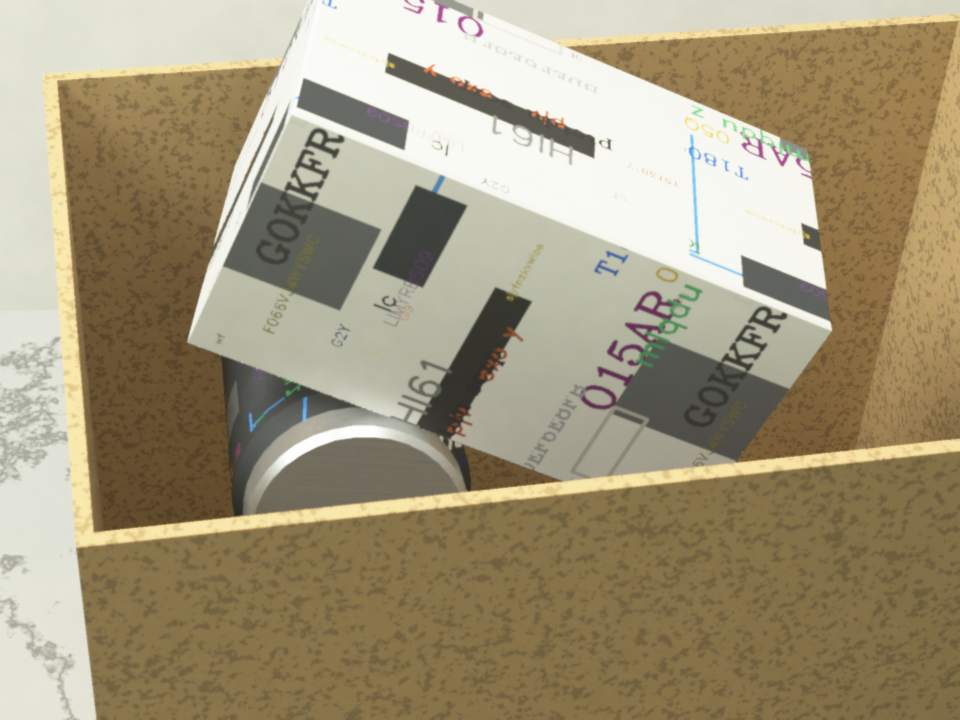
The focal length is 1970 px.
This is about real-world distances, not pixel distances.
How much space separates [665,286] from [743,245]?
0.03 meters

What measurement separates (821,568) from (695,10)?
53.7 cm

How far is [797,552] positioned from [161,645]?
16.2 cm

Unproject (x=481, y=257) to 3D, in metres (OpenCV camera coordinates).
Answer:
(0.000, -0.026, 0.503)

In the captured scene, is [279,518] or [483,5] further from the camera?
[483,5]

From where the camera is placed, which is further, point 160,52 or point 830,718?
point 160,52

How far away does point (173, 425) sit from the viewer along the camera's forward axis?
0.70 meters

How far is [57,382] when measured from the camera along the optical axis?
2.690ft

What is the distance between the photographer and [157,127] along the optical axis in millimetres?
614

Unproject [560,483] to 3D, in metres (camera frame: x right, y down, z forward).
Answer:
(0.019, 0.030, 0.475)

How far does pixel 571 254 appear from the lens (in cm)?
50.0

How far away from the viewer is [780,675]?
0.54 metres

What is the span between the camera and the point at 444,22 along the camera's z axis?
0.54m

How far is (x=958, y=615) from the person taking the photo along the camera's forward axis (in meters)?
0.54

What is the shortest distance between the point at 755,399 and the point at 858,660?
0.257 ft

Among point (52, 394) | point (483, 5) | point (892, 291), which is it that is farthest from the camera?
point (483, 5)

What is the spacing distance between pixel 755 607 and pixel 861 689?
0.179 feet

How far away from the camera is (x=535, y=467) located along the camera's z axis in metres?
0.55

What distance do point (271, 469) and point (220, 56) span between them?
49.6 cm

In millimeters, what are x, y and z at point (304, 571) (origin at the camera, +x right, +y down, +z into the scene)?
(-42, 51, 471)

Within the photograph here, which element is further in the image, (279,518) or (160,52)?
(160,52)

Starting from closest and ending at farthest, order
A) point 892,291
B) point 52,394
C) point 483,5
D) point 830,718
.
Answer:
point 830,718, point 892,291, point 52,394, point 483,5

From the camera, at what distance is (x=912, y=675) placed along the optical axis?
21.60 inches
